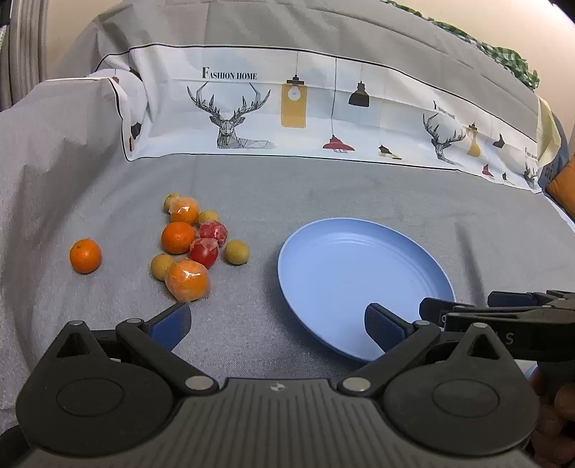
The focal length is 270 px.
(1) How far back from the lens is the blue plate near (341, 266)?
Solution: About 29.7 cm.
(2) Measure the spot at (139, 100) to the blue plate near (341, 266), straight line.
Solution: That's roughly 52.2 cm.
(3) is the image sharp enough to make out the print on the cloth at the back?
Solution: Yes, sharp and readable.
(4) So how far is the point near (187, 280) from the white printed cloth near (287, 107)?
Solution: Somewhere around 51.4 cm.
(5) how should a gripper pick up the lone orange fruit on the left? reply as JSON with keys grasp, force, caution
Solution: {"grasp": "close the jaws on opposite sides around its middle", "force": "gentle", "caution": "it is round and may roll if nudged"}
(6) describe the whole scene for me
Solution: An empty blue oval dish sits on a grey cloth, with a loose group of orange, red and yellowish round fruit-like items to its left and one orange one set apart. Behind them is a white band of fabric printed with deer heads and hanging lamps. Dark gripper parts fill the bottom edge, and a hand is partly visible at the lower right.
